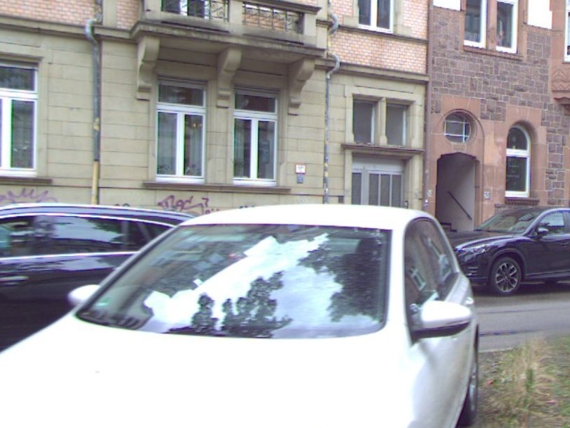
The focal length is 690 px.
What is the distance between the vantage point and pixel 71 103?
45.8 ft

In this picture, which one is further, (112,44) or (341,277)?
(112,44)

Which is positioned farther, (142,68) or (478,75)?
(478,75)

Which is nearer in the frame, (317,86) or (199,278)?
(199,278)

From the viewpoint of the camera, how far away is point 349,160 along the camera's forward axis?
1649 cm

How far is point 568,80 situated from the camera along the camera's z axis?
18.2 meters

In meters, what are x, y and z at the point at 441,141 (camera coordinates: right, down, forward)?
(3.97, -1.77, 17.16)

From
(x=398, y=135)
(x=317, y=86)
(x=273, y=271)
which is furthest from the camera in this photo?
(x=398, y=135)

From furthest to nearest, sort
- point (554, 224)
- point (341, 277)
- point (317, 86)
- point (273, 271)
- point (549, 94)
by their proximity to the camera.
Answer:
1. point (549, 94)
2. point (317, 86)
3. point (554, 224)
4. point (273, 271)
5. point (341, 277)

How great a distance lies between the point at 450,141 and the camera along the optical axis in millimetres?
17295

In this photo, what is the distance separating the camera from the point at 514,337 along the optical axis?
278 inches

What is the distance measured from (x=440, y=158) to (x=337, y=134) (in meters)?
4.52

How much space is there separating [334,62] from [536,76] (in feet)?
20.4

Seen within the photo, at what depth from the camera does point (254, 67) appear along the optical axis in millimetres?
15124

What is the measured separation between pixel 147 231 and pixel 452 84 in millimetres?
14850

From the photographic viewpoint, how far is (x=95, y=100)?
13978mm

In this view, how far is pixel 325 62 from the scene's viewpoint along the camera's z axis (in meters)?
15.8

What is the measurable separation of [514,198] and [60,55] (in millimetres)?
11502

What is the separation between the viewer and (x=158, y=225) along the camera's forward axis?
3725 mm

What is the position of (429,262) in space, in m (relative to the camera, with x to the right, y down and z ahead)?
(0.81, 0.26, 3.81)

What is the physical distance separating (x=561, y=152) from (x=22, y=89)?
1355 cm

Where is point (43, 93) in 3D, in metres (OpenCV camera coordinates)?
(-4.46, -2.18, 13.79)

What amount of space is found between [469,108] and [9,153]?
10.6 meters
